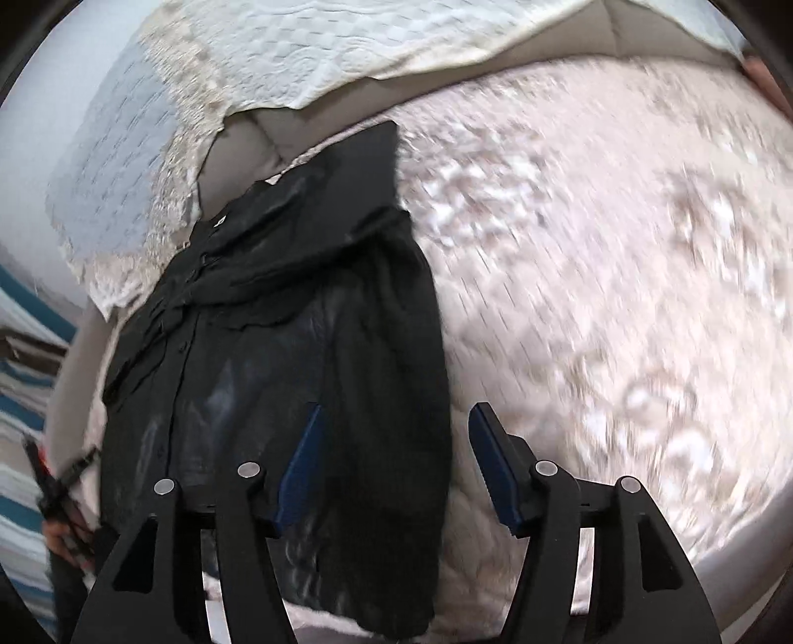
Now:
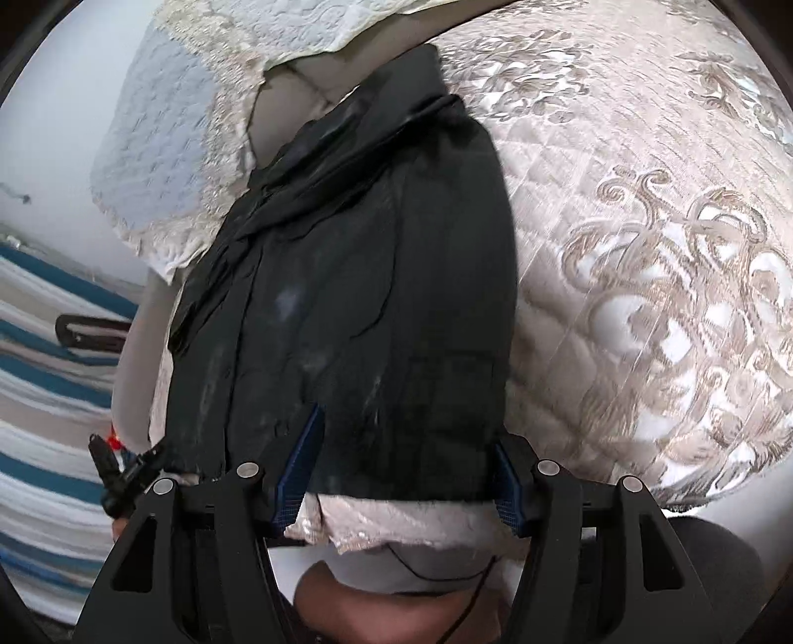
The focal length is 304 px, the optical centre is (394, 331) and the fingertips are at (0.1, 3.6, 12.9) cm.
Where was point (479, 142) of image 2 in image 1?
[418, 279]
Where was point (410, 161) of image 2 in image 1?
[346, 284]
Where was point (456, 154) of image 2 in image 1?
[393, 289]
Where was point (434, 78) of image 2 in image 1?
[386, 182]
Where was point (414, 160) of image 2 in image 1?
[347, 287]
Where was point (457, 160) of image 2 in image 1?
[393, 296]
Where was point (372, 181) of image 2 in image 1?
[307, 298]
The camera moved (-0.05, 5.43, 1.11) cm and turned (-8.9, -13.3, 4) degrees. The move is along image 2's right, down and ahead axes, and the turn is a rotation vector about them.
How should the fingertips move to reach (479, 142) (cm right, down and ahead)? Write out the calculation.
Match in image 1: (418, 279)
Lens distortion: too large to triangulate
Depth ≈ 14.8 cm
Right of the camera ≈ 4.9 cm
Down from the camera ≈ -11.1 cm
Offset = (right, down, depth) − fingertips = (4.9, -11.1, 14.8) − (0.1, 3.6, 12.9) = (4.8, -14.7, 1.9) cm
Between the fingers? no
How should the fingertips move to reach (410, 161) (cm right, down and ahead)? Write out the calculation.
Match in image 1: (346, 284)
Lens distortion: too large to triangulate
Depth ≈ 17.6 cm
Right of the camera ≈ 1.0 cm
Down from the camera ≈ -11.2 cm
Offset = (right, down, depth) − fingertips = (1.0, -11.2, 17.6) − (0.1, 3.6, 12.9) = (0.9, -14.8, 4.7) cm
Between the fingers? no
